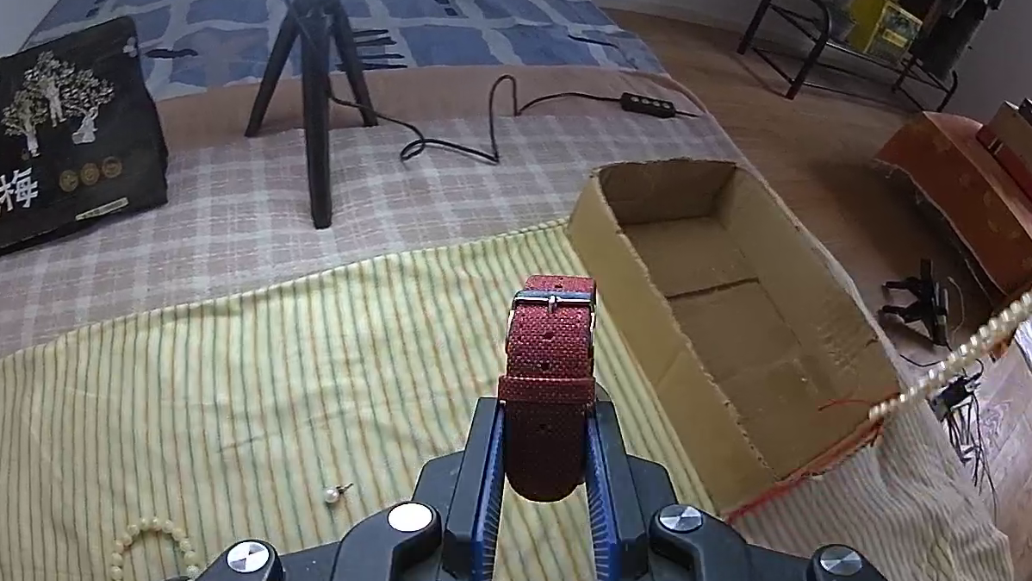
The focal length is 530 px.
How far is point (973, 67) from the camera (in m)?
2.03
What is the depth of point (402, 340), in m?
0.32
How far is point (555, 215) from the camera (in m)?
0.44
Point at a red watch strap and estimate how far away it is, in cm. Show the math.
Position in the image: (546, 389)
Edges: (498, 387), (594, 388)
Apparent size = sqrt((594 - 498)^2 + (388 - 387)^2) = 96 px
Real size: about 2.1 cm
Depth = focal length * real size / apparent size = 530 * 2.1 / 96 = 11.6 cm
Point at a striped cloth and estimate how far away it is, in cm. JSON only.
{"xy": [125, 392], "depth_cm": 24.1}
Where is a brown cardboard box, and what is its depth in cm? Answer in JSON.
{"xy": [766, 365], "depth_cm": 38.4}
